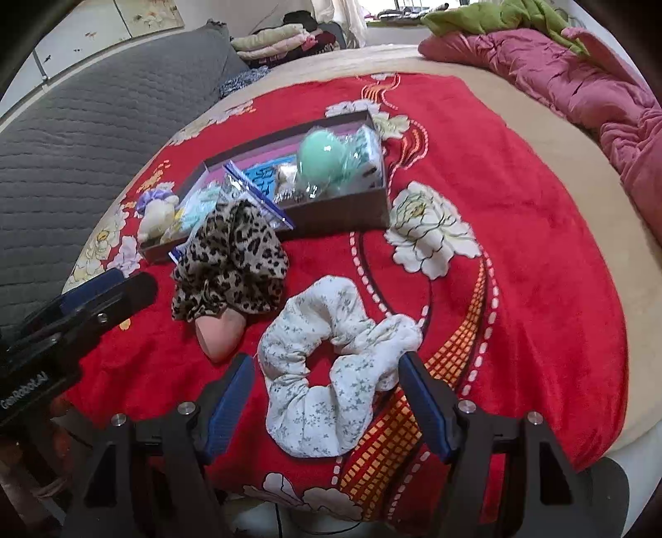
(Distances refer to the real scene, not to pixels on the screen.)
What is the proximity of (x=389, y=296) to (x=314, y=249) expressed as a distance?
74 mm

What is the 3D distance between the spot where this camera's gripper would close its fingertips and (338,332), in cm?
2.1

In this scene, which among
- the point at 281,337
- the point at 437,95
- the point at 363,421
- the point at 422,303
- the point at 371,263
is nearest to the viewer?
the point at 363,421

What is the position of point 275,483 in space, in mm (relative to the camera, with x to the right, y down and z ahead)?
(-35, 127, 129)

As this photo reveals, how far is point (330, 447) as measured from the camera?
0.119 metres

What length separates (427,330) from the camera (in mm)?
153

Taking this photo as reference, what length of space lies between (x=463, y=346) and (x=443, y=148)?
24.5 cm

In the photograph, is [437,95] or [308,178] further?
[437,95]

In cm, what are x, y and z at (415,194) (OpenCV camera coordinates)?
(7.4, -8.1, 19.7)

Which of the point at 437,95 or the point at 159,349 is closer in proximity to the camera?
the point at 159,349

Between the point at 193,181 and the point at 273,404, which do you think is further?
the point at 193,181

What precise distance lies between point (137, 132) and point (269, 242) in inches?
36.90

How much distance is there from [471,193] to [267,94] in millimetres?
628

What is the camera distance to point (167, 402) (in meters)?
0.172

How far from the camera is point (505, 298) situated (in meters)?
0.132

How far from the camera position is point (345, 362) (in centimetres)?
12.9

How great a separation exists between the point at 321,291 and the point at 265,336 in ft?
0.141

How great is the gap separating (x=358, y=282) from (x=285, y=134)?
298 millimetres

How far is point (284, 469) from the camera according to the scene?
132 mm

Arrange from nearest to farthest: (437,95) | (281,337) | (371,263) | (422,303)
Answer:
(281,337), (422,303), (371,263), (437,95)

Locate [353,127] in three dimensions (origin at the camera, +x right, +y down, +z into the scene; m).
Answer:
(0.038, -0.244, 0.324)

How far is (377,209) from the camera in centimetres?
19.4

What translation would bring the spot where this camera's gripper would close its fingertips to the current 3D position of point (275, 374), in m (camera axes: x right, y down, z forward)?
(-0.033, 0.014, 0.014)

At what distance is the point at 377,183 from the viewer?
0.190m

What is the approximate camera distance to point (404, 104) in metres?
0.341

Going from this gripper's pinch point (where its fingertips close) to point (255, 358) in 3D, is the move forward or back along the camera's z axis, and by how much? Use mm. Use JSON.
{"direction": "forward", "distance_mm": 47}

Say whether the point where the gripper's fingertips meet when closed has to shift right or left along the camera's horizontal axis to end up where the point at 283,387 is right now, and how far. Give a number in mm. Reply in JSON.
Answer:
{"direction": "left", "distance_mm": 27}
